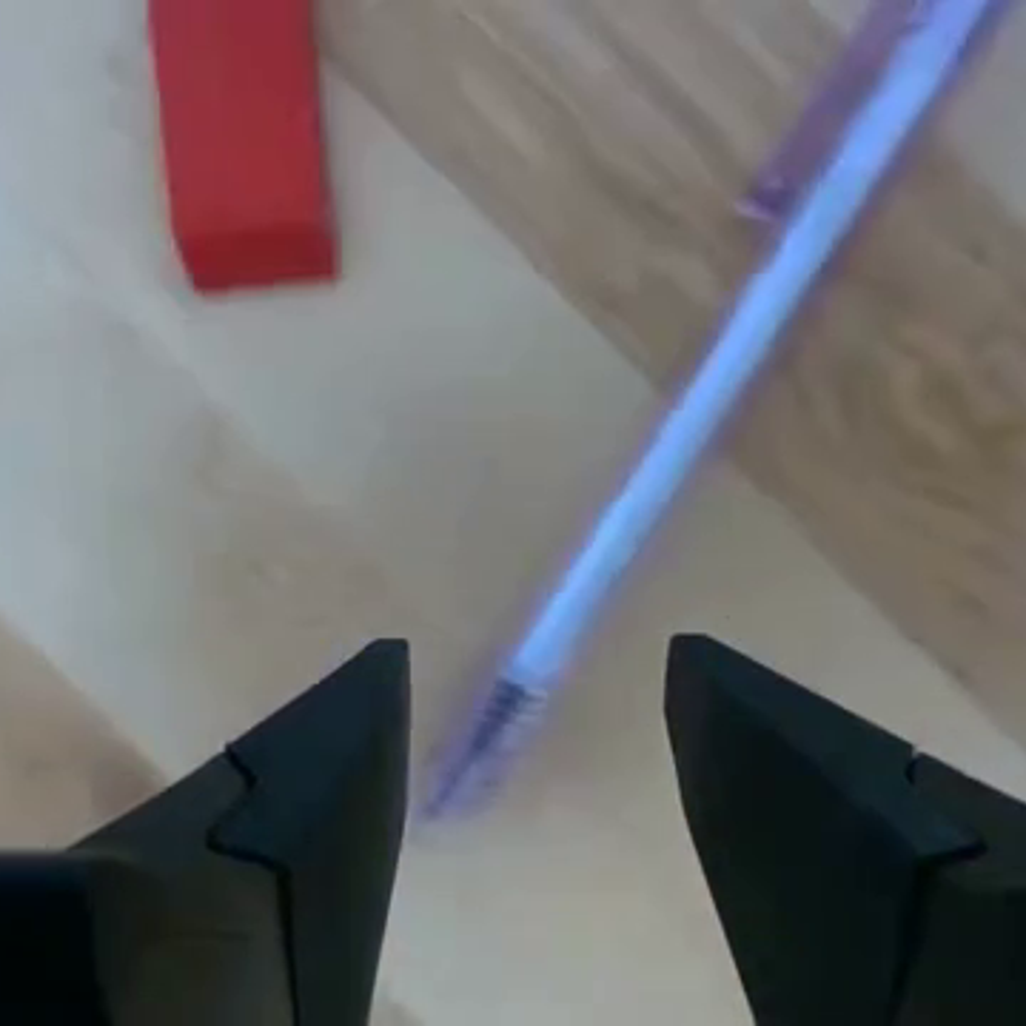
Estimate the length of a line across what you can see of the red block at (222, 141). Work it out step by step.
True size ≈ 2.1 cm
Opposite edges: (162, 148), (321, 130)
Size in the image = √((321 - 162)² + (148 - 130)²) = 160 px
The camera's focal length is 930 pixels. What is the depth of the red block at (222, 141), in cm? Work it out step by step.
Distance = focal length · true size / size in the image = 930 · 2.1 / 160 = 12.2 cm
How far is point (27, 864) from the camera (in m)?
0.036
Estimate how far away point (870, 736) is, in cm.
7.7
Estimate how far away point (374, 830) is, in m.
0.082
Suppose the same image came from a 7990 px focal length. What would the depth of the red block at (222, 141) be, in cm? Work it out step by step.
Distance = focal length · true size / size in the image = 7990 · 2.1 / 160 = 104.9 cm
